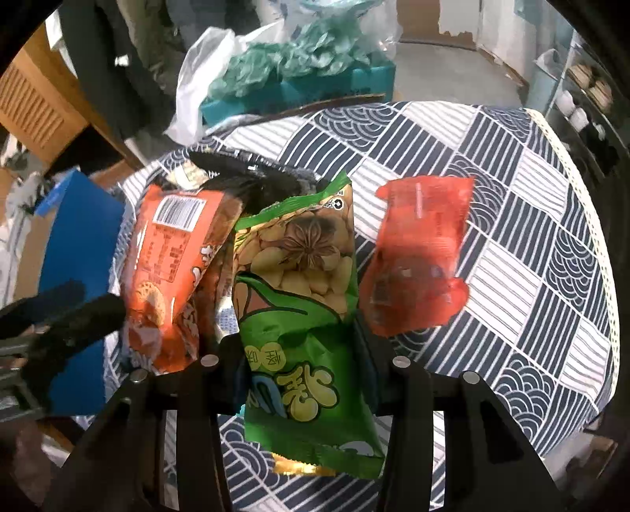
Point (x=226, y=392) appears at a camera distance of six centimetres.
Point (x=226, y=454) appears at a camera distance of fourteen centimetres.
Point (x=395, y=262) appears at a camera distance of sixteen centimetres.
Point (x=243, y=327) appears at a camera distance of nine centimetres.
